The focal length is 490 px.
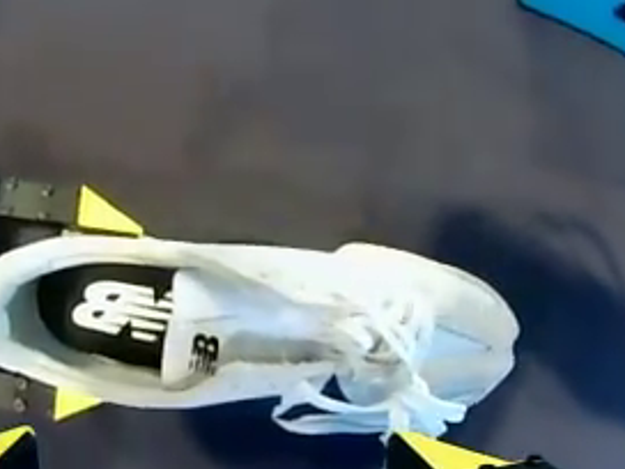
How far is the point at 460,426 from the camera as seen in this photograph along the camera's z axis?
30.9 cm

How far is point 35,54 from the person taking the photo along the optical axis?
0.882 feet

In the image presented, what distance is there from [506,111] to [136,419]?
33.6 centimetres

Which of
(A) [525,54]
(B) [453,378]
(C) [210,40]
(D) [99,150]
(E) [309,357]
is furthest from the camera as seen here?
(A) [525,54]

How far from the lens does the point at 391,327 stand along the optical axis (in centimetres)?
22.1

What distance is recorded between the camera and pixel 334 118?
308 mm

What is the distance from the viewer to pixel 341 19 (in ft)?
1.04

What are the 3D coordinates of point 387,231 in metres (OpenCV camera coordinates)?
(0.048, -0.002, 0.308)

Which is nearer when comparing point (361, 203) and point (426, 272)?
point (426, 272)

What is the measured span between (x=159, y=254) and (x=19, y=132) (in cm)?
15.8

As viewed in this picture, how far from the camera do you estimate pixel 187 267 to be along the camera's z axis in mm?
190

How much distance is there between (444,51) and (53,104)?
276mm

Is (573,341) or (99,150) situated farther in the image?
(573,341)

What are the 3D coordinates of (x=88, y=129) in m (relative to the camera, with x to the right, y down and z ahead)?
(-0.137, -0.067, 0.272)

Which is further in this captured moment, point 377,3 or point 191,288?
point 377,3

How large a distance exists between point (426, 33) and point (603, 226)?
8.30 inches

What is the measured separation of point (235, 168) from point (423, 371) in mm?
160

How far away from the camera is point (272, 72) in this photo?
303mm

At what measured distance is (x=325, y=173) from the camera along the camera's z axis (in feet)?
0.99

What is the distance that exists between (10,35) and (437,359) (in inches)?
13.31

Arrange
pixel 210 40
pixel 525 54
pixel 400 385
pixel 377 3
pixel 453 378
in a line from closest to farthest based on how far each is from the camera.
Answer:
pixel 400 385, pixel 453 378, pixel 210 40, pixel 377 3, pixel 525 54

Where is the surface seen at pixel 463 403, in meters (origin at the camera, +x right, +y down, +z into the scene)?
(0.090, 0.094, 0.257)

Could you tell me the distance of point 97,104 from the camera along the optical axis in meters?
0.28
